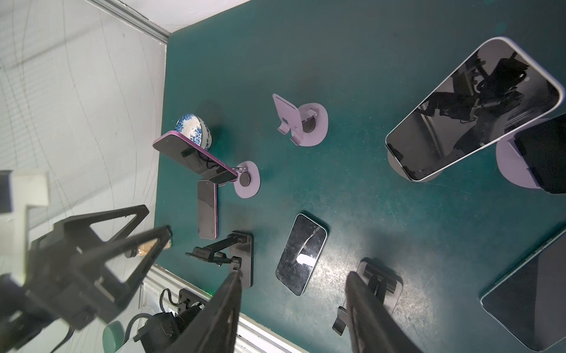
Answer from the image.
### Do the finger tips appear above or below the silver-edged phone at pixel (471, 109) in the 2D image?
below

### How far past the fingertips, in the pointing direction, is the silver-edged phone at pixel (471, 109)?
about 142 mm

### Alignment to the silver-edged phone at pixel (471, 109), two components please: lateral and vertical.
180 mm right, 51 mm up

